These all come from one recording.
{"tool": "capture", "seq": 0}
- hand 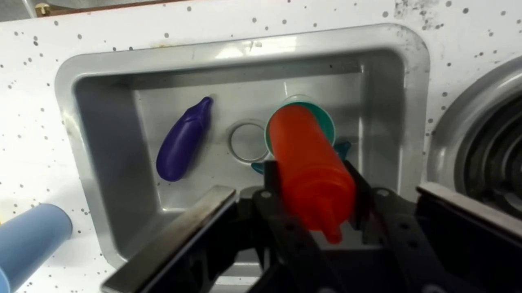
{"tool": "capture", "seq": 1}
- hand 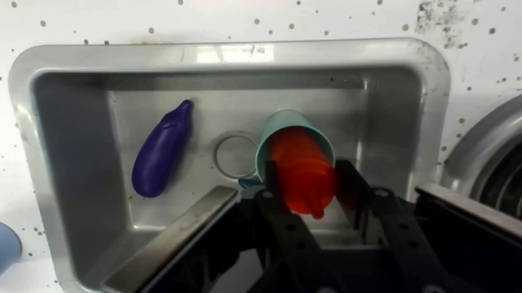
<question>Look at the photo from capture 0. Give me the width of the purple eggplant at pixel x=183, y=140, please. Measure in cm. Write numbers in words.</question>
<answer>three centimetres</answer>
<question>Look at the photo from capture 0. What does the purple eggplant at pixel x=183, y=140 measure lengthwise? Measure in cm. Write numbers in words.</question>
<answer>nine centimetres</answer>
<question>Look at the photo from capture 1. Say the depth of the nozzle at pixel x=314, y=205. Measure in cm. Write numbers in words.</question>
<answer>fifteen centimetres</answer>
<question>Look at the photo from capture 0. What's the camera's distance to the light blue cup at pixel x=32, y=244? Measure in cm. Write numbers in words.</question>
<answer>twenty-two centimetres</answer>
